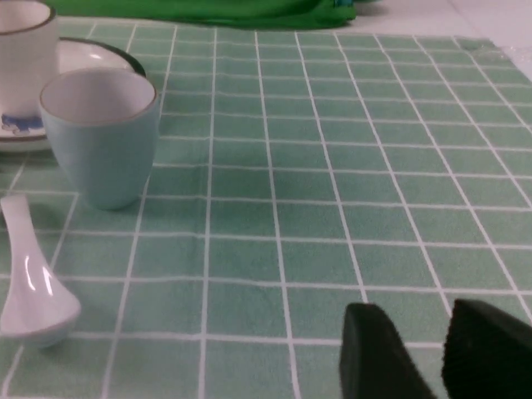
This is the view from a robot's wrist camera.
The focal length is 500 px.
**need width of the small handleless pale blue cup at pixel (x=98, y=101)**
6.8 cm.

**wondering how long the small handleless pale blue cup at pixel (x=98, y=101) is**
9.7 cm.

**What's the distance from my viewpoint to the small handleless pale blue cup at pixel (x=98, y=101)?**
34.9 cm.

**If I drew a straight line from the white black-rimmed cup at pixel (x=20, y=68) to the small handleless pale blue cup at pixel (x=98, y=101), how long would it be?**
8.6 cm.

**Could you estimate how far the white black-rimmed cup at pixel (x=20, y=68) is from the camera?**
38.6 cm.

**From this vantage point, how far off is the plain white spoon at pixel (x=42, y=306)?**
27.3 cm.

